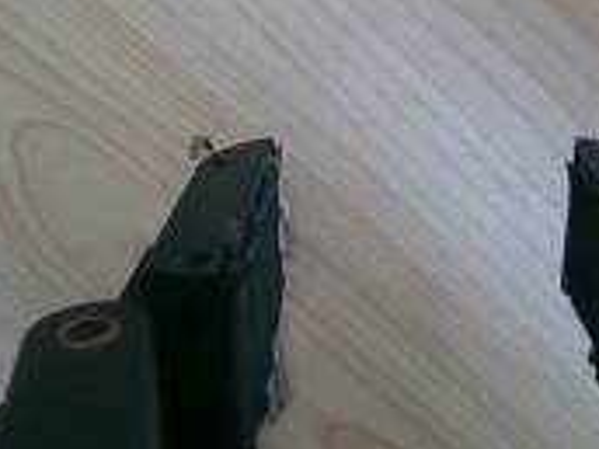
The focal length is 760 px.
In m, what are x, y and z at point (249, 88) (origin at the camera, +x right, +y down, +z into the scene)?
(-0.012, -0.033, 0.180)

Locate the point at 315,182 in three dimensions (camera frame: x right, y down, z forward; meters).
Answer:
(0.004, -0.010, 0.176)

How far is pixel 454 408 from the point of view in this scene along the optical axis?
0.17 meters

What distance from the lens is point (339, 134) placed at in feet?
0.58

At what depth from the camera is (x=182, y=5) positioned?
0.602 ft

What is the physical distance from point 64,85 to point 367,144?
0.07m

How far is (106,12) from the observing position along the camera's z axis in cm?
18.5

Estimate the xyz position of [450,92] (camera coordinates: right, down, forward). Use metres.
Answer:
(0.036, -0.032, 0.176)

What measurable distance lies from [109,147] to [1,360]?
53 millimetres

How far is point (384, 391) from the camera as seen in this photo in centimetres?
16.9

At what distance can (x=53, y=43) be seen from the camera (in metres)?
0.18

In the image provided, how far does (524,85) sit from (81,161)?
0.11m

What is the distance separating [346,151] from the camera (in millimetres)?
176

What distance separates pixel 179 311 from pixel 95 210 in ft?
0.36

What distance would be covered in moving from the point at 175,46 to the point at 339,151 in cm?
4.7

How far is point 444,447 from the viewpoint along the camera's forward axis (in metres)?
0.17

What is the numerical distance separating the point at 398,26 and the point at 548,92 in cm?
3.9

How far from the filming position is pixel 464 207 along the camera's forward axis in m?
0.17
